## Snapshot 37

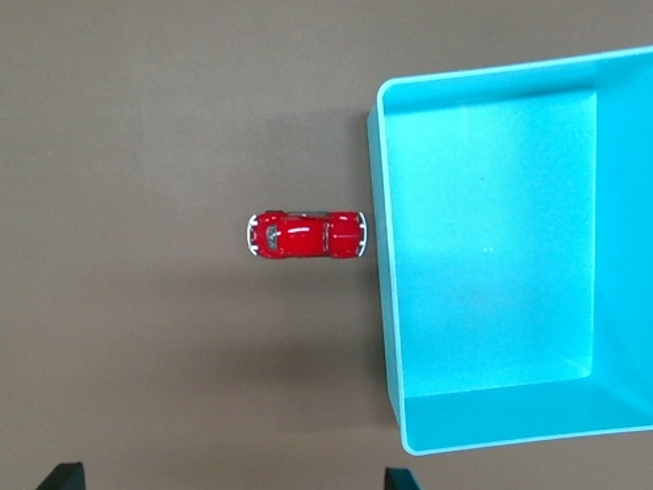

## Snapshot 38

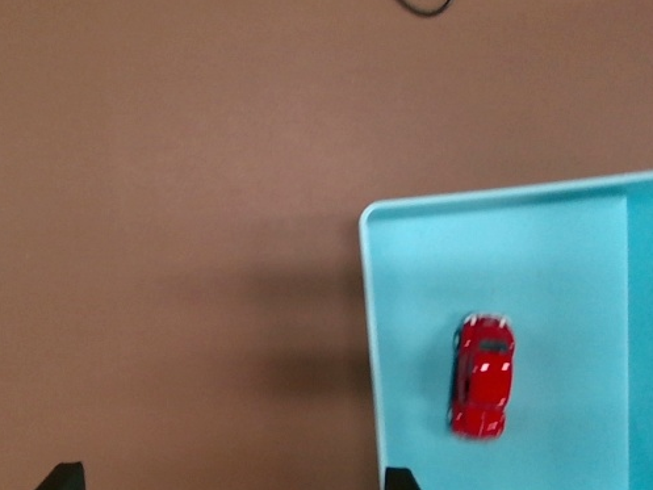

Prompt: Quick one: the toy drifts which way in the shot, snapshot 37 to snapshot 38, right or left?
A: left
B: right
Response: B

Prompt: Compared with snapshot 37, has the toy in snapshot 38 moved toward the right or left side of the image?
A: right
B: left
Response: A

